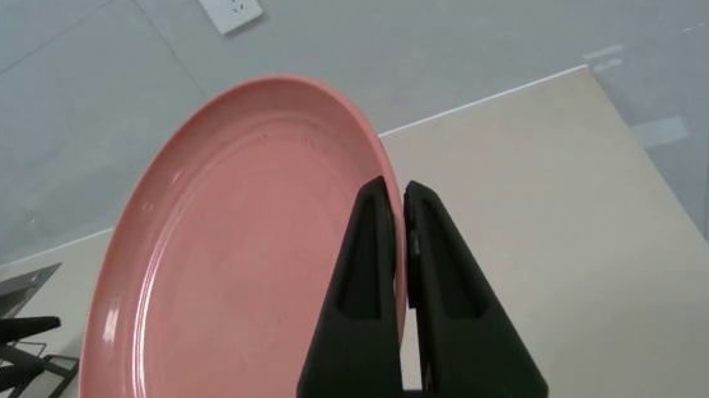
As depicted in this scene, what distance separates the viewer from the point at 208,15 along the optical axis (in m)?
0.640

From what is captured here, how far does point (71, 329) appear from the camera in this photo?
0.755 m

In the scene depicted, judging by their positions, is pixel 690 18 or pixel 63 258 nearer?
pixel 690 18

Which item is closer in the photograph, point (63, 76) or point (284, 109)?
point (284, 109)

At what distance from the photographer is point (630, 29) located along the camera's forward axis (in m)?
0.576

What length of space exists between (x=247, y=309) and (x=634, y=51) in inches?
26.86

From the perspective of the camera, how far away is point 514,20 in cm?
59.1

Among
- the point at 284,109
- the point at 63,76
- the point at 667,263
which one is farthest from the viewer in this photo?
the point at 63,76

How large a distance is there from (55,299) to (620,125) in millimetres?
1087

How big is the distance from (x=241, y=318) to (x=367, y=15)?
0.559 m

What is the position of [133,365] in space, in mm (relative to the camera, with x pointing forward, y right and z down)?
(172, -92, 69)

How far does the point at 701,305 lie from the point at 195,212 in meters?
0.361

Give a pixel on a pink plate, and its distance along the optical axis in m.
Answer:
(245,242), 0.164 m

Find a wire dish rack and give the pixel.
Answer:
(0,288)

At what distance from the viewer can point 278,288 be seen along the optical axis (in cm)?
15.0

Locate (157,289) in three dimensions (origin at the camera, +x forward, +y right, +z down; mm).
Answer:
(180, -86, 39)

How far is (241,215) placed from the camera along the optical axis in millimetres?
168

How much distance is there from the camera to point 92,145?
862 mm

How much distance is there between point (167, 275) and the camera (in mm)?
180
